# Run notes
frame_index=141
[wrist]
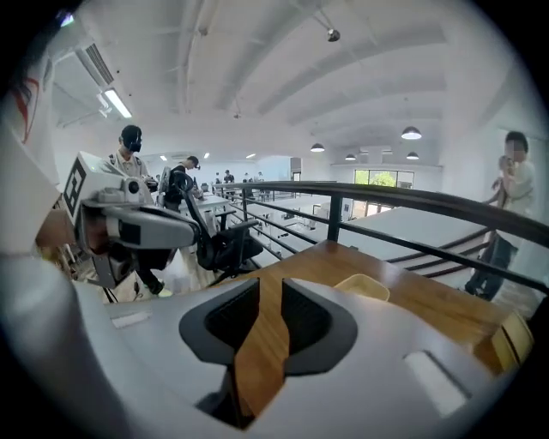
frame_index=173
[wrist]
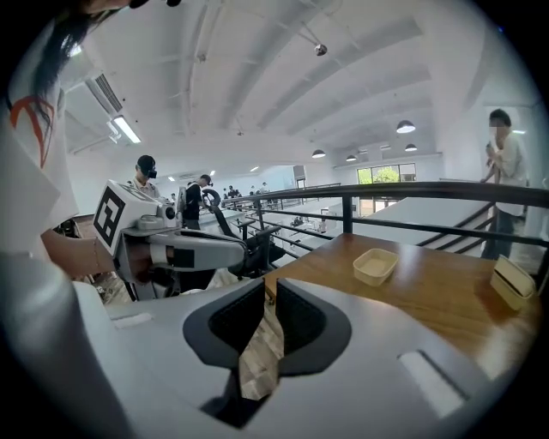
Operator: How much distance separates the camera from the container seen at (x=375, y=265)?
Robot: 0.40 metres
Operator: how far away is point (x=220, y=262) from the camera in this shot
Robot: 0.13 metres
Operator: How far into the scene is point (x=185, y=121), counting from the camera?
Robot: 2.44 metres
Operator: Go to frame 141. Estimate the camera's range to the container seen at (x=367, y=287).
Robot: 0.29 metres
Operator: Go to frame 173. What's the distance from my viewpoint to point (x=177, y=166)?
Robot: 3.42 metres
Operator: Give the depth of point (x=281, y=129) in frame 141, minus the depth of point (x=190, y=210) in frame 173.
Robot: 2.21 metres
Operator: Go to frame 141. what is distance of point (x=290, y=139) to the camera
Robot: 4.63 metres
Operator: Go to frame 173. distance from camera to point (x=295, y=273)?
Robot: 0.46 metres
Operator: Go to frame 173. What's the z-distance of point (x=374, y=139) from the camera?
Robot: 4.32 metres
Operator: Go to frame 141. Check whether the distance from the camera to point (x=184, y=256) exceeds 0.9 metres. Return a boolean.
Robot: True
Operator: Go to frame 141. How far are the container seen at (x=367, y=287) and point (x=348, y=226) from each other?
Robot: 0.43 metres
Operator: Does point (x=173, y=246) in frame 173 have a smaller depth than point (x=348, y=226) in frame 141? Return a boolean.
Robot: True
